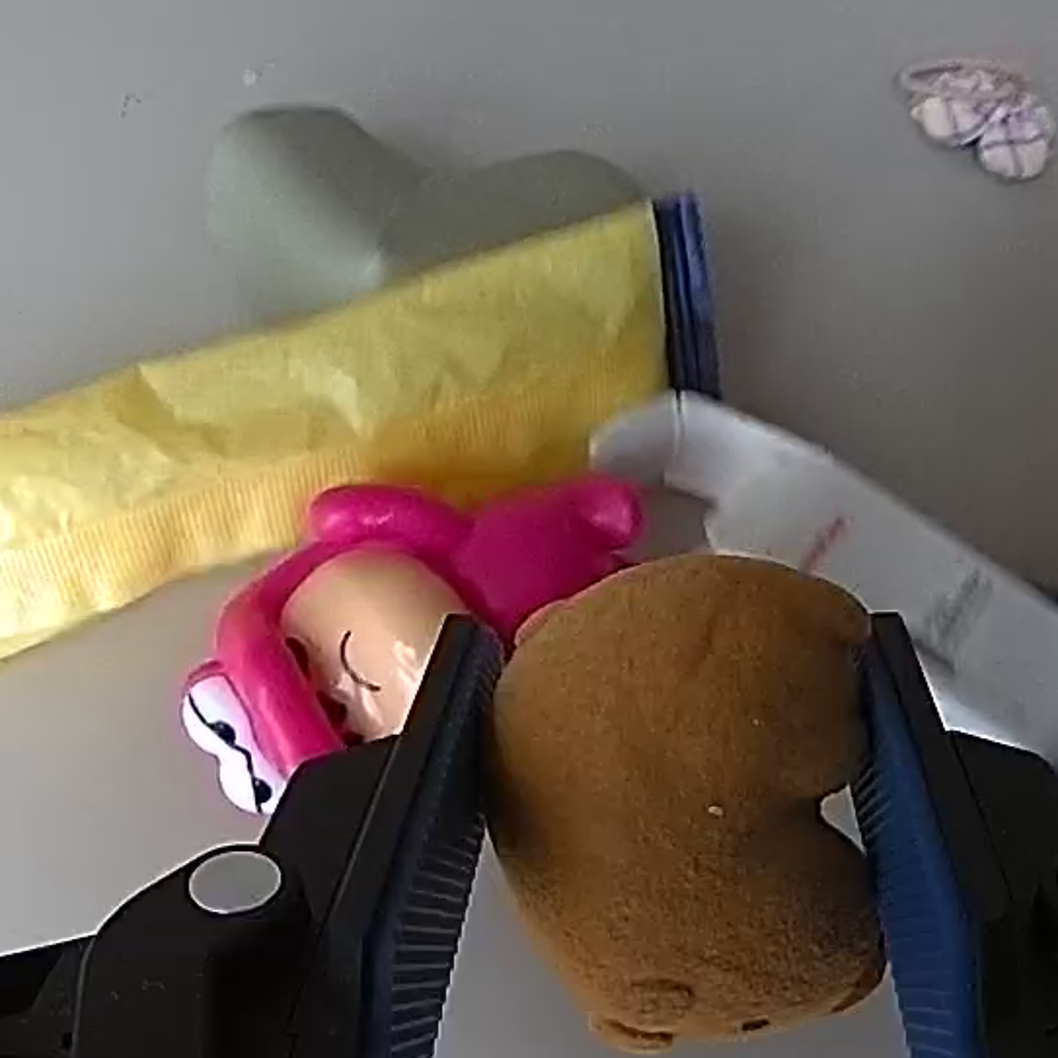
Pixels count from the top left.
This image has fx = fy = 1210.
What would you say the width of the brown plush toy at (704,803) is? 3.0 centimetres
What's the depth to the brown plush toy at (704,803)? 9.2 centimetres
